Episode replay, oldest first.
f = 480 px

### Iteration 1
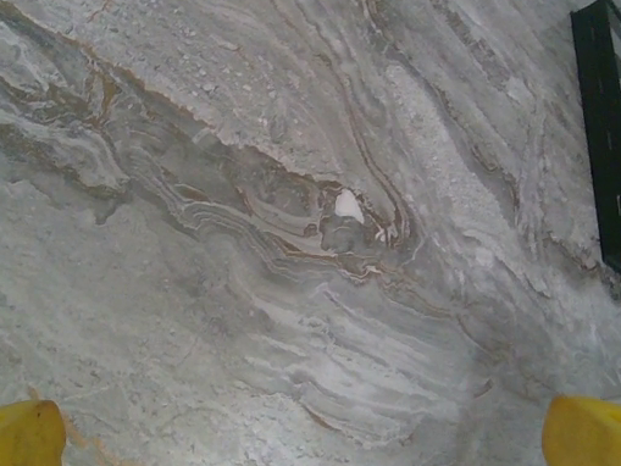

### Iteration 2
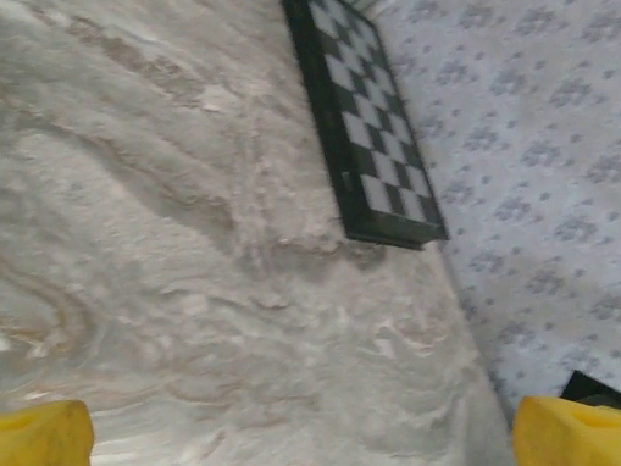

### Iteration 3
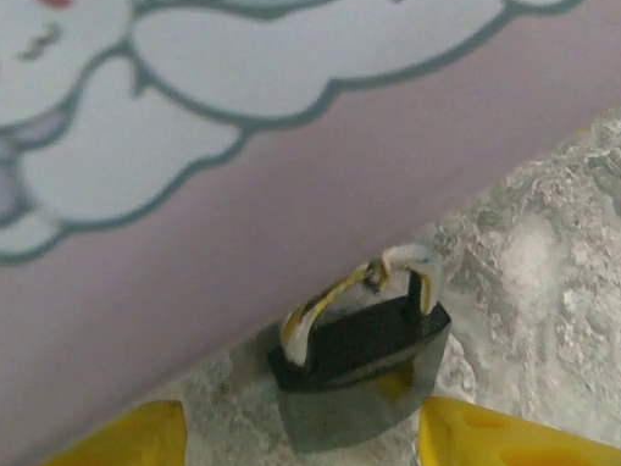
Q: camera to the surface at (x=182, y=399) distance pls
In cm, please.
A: 9.7
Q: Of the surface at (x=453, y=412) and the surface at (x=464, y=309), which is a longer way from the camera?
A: surface at (x=464, y=309)
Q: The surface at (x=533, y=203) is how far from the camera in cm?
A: 11.9
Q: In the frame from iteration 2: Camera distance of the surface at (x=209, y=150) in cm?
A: 40.3
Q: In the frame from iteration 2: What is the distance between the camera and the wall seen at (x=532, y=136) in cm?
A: 69.4
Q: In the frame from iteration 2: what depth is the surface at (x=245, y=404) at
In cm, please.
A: 32.9
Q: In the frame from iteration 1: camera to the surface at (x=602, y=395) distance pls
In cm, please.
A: 40.9
